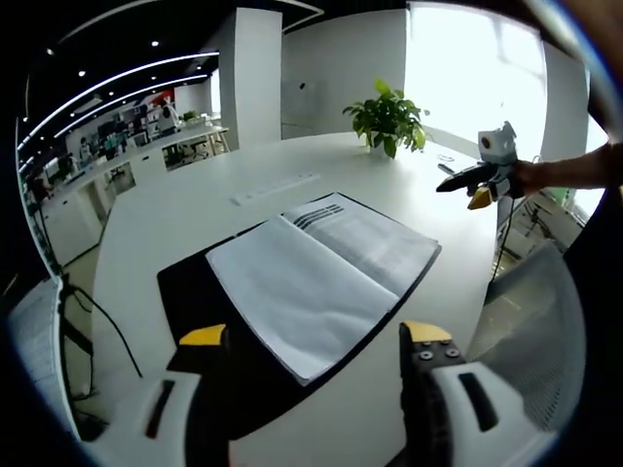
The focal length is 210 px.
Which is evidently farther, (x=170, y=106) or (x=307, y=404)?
(x=170, y=106)

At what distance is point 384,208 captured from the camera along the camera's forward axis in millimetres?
499

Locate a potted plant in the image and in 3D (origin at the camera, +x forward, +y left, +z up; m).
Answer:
[388, 119], at (0.742, -0.322, 0.492)

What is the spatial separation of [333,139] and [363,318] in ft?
3.881

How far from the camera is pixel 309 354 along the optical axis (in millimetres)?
217

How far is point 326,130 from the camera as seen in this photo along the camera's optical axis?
2.938m

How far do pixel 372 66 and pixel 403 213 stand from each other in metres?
2.642

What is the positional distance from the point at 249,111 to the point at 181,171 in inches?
84.38

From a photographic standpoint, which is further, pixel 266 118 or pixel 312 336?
pixel 266 118

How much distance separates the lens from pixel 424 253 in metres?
0.353

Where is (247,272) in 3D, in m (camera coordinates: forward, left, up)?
(0.321, 0.108, -0.064)

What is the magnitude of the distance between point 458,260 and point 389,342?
0.251 m

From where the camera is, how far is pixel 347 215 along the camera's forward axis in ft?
1.490

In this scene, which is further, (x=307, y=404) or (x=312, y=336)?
(x=312, y=336)

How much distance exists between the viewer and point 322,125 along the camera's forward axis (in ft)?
9.595

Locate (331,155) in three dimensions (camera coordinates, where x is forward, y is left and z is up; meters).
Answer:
(0.883, -0.080, 0.356)

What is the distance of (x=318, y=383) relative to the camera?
0.188 metres

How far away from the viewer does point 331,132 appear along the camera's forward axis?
289.0 centimetres
